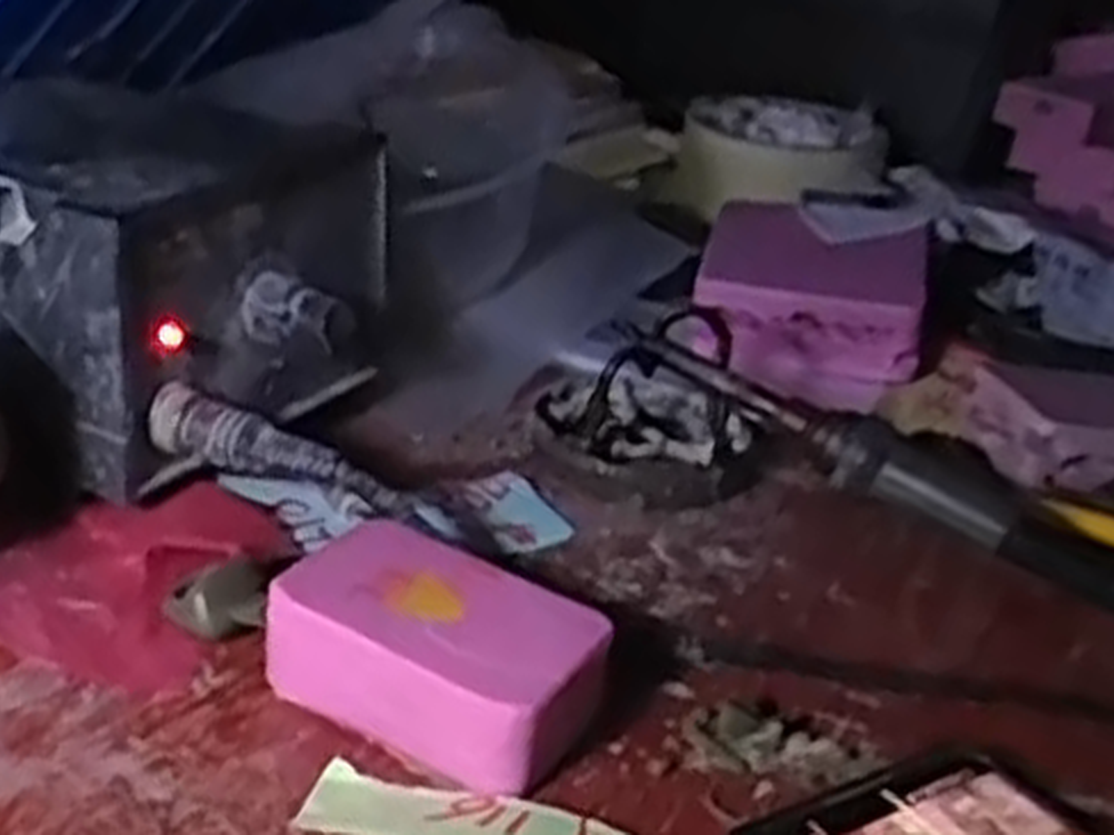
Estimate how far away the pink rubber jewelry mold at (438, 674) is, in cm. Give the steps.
Endpoints: (271, 583), (587, 724)
Actual size ≈ 8.0 cm
Size in pixels = √((587 - 271)² + (724 - 583)²) = 346 px
Focal length ≈ 1530 px
Depth = focal length × actual size / size in pixels = 1530 × 8.0 / 346 = 35.4 cm
